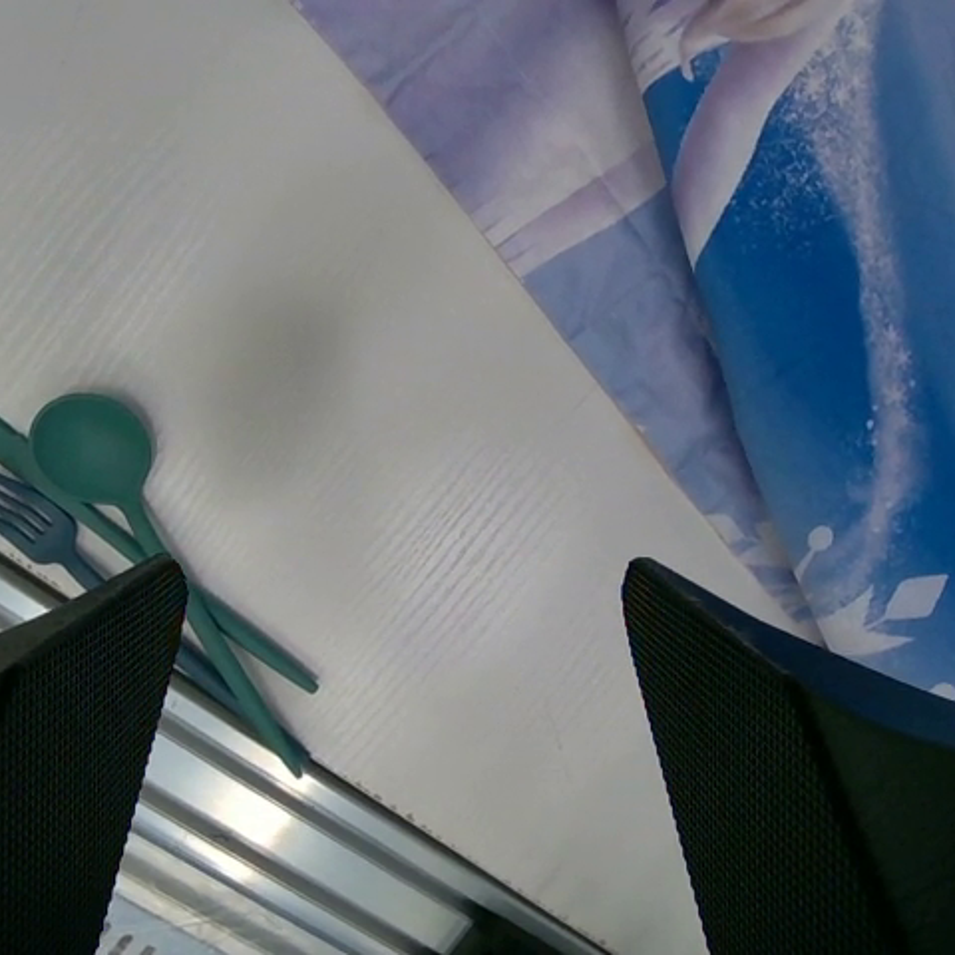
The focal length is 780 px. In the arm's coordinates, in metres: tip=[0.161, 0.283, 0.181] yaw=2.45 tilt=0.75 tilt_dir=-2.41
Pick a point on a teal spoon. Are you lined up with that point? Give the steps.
Teal spoon: pixel (92, 448)
Going straight down, the gripper lands at: (348, 467)
Error right in the image: about -0.094 m
Error up in the image: about 0.009 m
Image right, in the arm's axes = (cos(yaw), sin(yaw)) = (cos(2.45), sin(2.45)) = (-0.770, 0.638)
Image up, in the arm's axes = (-sin(yaw), cos(yaw)) = (-0.638, -0.770)
Move = error right * image right + error up * image up = -0.094 * (-0.770, 0.638) + 0.009 * (-0.638, -0.770) = (0.067, -0.067) m
Target = tip + move = (0.161, 0.283) + (0.067, -0.067) = (0.228, 0.216) m
Distance to move = sqrt(0.067^2 + (-0.067)^2) = 0.095 m
Lined up (within 0.02 m)? 0.095 >= 0.02, so no
